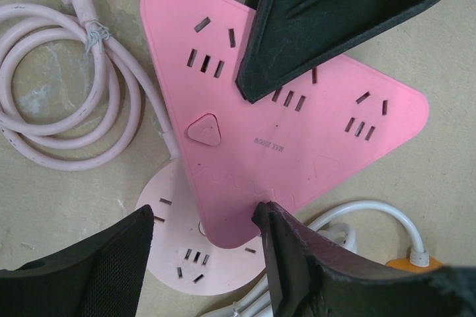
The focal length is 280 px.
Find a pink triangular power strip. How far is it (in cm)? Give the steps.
Position in the image: (300, 139)
Opposite edges: (173, 128), (372, 69)
Apparent size = √((372 − 173)² + (128 − 69)²) = 208 px
Physical size ≈ 9.9 cm
Depth = focal length × physical size ÷ apparent size = 280 × 9.9 ÷ 208 = 13.3 cm
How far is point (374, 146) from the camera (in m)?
0.145
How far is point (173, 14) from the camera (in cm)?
11.7
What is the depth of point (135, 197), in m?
0.210
